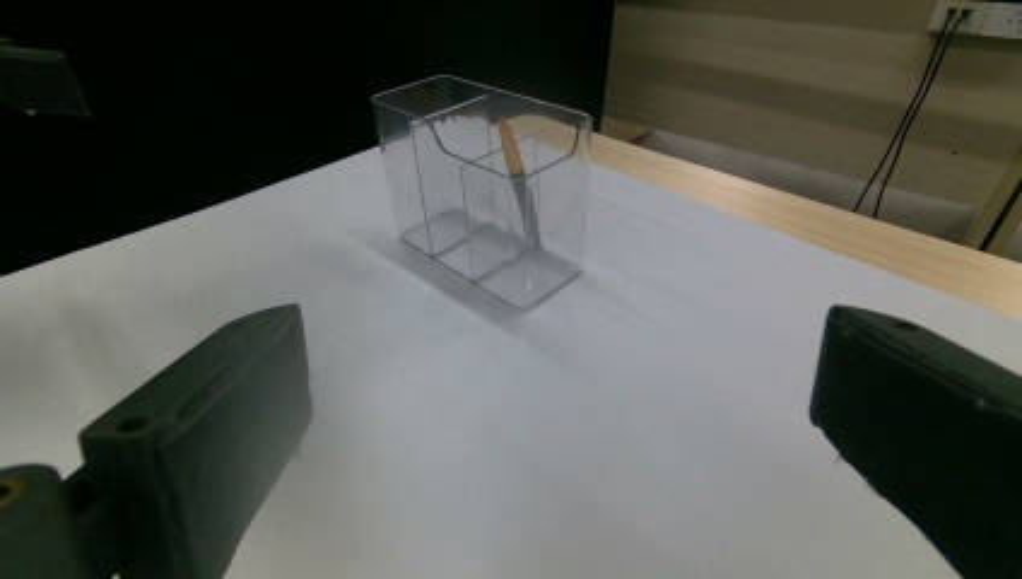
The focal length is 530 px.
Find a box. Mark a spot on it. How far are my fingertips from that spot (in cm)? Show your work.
Where the fingertips would meet: at (551, 319), depth ≈ 11.2 cm
Box: at (483, 148), depth ≈ 30.5 cm
Forward = object depth − fingertip depth = 30.5 − 11.2 = 19.3 cm
Right of the fingertips ≈ -2.4 cm
Down from the fingertips ≈ -8.8 cm
Straight-line distance = √(forward² + right² + down²) = √(19.3² + (-2.4)² + (-8.8)²) = 21.3 cm
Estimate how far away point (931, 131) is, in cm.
117.1
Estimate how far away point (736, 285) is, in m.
0.309
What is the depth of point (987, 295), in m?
0.317
